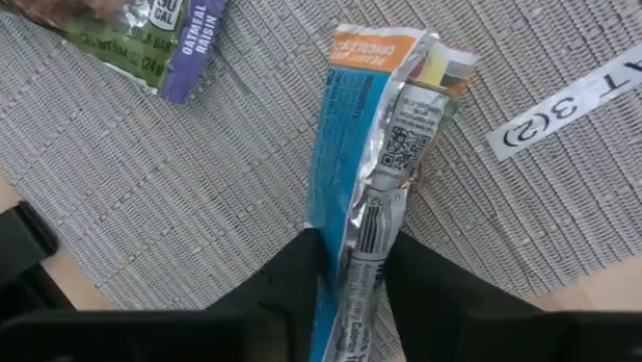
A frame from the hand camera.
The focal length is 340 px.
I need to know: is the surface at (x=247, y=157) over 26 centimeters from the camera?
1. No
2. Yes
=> 1.
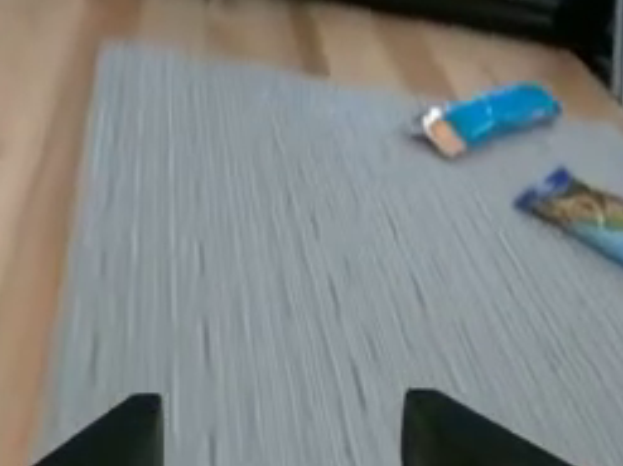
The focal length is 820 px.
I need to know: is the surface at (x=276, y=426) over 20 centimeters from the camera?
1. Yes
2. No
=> 1.
